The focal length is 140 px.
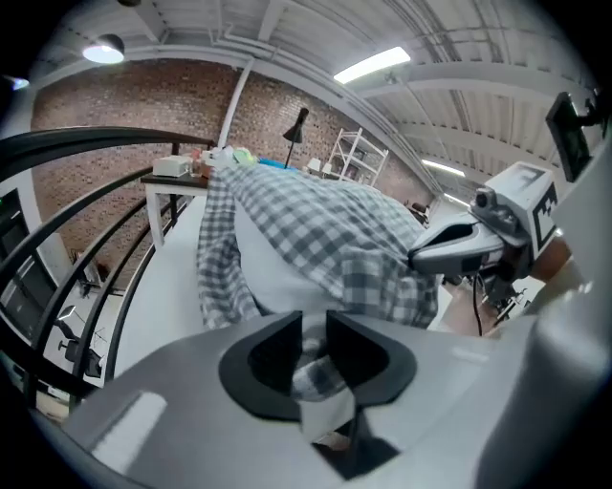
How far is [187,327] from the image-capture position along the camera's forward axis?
0.409 ft

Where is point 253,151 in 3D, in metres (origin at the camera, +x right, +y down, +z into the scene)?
(-1.033, -1.649, 2.312)

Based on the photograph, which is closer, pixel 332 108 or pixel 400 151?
pixel 332 108

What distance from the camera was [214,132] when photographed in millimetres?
1857

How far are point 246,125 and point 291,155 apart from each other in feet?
3.300

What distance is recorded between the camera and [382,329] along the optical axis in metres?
0.067

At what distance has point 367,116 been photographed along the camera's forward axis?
260.3 cm

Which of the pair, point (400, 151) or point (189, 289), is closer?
point (189, 289)

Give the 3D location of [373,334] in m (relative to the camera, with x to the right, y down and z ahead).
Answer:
(0.032, 0.047, 0.062)

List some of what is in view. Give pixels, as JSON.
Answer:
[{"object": "checked pillowcase", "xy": [325, 234]}]

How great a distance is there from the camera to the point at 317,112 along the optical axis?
230.6 cm

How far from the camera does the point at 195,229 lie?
268 mm

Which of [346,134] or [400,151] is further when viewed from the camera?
[400,151]

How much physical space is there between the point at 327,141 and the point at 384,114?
1.716 m

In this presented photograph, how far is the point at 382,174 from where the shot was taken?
3748 mm

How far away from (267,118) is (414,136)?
3224mm

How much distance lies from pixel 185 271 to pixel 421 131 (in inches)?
167.77

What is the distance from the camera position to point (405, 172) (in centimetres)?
407.3
